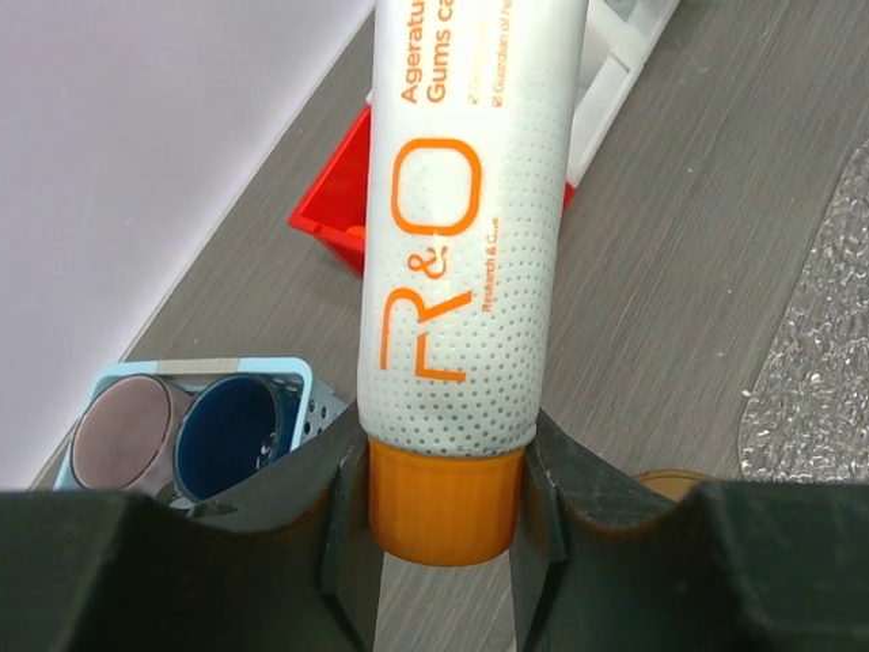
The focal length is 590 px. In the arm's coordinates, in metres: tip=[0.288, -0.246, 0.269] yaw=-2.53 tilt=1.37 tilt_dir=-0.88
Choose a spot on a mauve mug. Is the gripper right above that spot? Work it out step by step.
Mauve mug: pixel (132, 417)
Going straight down, the gripper lands at: (607, 536)
Offset right in the picture ≈ -0.316 m
Offset up in the picture ≈ 0.088 m
Picture right, in the arm's axes = (cos(yaw), sin(yaw)) = (cos(-2.53), sin(-2.53)) = (-0.819, -0.574)
Picture up, in the arm's axes = (-sin(yaw), cos(yaw)) = (0.574, -0.819)
Move = offset right * picture right + offset up * picture up = -0.316 * (-0.819, -0.574) + 0.088 * (0.574, -0.819) = (0.309, 0.109) m
Target = tip + move = (0.288, -0.246) + (0.309, 0.109) = (0.597, -0.137) m
Distance to move = sqrt(0.309^2 + 0.109^2) = 0.328 m
Lined up (within 0.02 m)? 0.328 >= 0.02, so no
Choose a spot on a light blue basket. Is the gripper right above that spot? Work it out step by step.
Light blue basket: pixel (193, 374)
Going straight down, the gripper lands at: (607, 536)
Offset right in the picture ≈ -0.265 m
Offset up in the picture ≈ 0.114 m
Picture right, in the arm's axes = (cos(yaw), sin(yaw)) = (cos(-2.53), sin(-2.53)) = (-0.819, -0.574)
Picture up, in the arm's axes = (-sin(yaw), cos(yaw)) = (0.574, -0.819)
Move = offset right * picture right + offset up * picture up = -0.265 * (-0.819, -0.574) + 0.114 * (0.574, -0.819) = (0.282, 0.059) m
Target = tip + move = (0.288, -0.246) + (0.282, 0.059) = (0.570, -0.187) m
Distance to move = sqrt(0.282^2 + 0.059^2) = 0.288 m
Lined up (within 0.02 m)? 0.288 >= 0.02, so no
